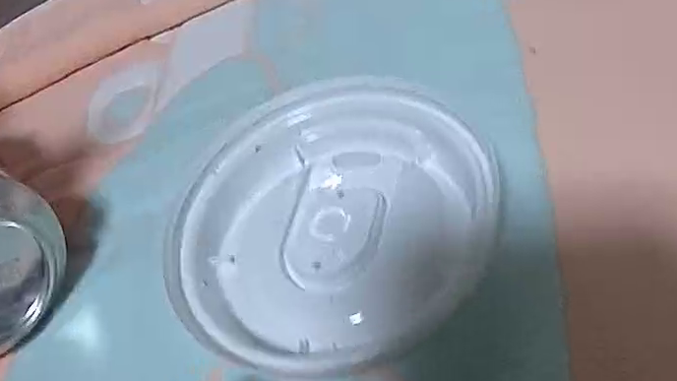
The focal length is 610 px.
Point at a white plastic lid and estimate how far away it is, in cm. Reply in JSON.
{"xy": [335, 222], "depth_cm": 18.3}
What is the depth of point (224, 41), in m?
0.267
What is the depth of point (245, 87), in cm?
24.0
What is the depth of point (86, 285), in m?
0.196
